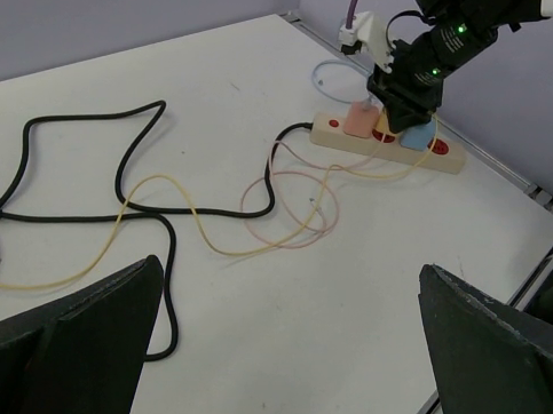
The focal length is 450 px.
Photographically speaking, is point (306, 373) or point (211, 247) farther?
point (211, 247)

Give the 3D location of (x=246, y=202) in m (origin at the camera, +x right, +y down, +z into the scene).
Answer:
(-0.038, -0.005, 0.597)

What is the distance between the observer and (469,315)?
10.1 cm

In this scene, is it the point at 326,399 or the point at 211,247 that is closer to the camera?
the point at 326,399

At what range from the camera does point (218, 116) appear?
702mm

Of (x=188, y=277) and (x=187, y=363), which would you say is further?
(x=188, y=277)

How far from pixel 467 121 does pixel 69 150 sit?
671mm

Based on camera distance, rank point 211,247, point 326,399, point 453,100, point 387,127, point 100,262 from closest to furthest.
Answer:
point 326,399 → point 100,262 → point 211,247 → point 387,127 → point 453,100

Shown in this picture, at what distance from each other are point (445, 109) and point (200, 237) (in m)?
0.56

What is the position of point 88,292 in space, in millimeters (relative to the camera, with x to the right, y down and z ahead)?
(-46, 21, 113)

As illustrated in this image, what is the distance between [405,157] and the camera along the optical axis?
694mm

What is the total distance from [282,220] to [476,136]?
1.511ft

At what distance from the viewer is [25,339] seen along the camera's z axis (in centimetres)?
8.3

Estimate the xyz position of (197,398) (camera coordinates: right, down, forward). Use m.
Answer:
(-0.075, 0.182, 0.425)

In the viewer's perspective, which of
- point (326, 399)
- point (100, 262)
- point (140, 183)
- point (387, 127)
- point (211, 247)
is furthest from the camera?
point (387, 127)

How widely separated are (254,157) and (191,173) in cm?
9.6

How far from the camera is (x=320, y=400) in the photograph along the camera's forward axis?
44.0 centimetres

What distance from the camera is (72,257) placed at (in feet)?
1.65

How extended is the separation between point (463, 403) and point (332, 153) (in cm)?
60.1

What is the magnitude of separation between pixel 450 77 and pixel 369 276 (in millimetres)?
462

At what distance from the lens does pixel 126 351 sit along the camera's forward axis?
12.2 centimetres

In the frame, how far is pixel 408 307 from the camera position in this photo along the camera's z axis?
0.53 m

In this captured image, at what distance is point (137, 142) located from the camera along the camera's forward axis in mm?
629
